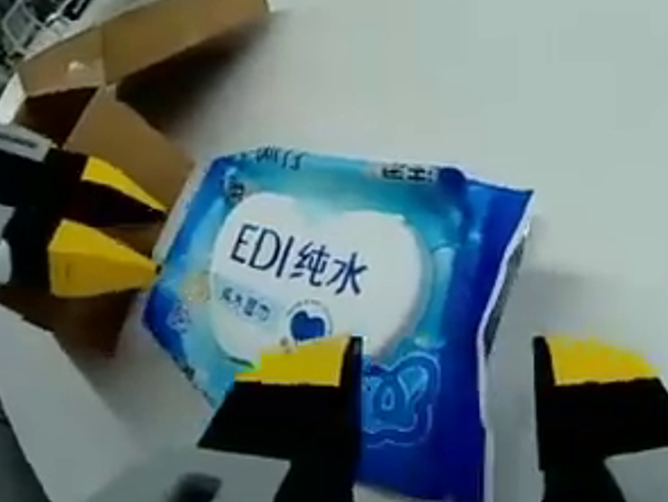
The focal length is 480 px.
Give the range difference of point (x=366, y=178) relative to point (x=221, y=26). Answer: -13.9 cm
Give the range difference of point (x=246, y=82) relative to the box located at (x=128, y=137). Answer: 5.1 cm
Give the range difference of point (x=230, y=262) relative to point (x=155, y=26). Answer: -6.2 cm
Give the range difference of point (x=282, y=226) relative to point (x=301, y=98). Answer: -9.4 cm
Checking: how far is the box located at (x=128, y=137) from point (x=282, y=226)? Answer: 15.9 cm
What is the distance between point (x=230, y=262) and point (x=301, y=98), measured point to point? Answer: 13.1 cm
